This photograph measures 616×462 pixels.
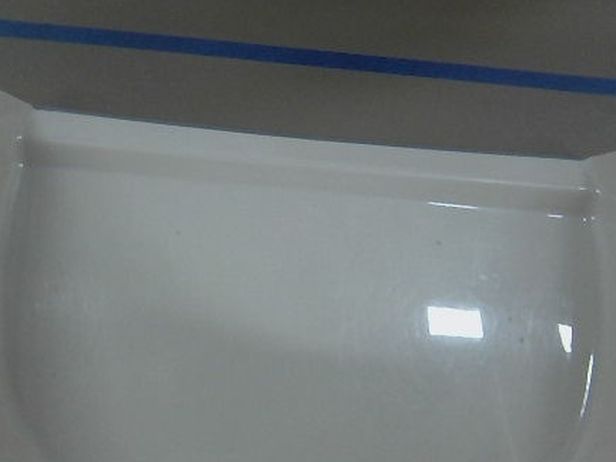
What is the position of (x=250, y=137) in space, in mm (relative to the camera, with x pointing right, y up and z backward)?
(-22, 36, -256)

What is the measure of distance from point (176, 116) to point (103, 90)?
32 mm

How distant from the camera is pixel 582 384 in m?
0.214

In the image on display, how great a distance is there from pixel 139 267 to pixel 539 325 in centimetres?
13.6

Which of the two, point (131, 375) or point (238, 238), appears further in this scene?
point (238, 238)

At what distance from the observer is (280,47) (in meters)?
0.285

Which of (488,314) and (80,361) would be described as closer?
(80,361)

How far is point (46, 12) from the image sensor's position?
283 mm

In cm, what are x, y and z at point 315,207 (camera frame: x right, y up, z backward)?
(0.3, 0.8, -24.1)

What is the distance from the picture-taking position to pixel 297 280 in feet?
0.734

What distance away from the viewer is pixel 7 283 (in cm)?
21.2

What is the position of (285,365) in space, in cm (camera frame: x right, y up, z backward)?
(-0.7, -4.2, -20.7)

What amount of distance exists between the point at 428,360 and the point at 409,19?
0.165 metres

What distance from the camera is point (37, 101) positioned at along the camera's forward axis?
256 millimetres

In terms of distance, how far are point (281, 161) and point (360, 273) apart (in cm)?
5.4

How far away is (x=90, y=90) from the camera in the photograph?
26.2 cm

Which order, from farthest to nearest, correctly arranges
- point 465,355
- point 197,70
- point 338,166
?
point 197,70 → point 338,166 → point 465,355

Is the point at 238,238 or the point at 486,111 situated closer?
the point at 238,238

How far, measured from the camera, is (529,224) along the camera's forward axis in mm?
246

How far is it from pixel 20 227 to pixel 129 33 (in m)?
0.103

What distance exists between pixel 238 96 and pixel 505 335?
137mm

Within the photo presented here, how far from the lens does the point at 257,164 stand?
248 millimetres

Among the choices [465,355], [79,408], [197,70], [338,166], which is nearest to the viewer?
[79,408]
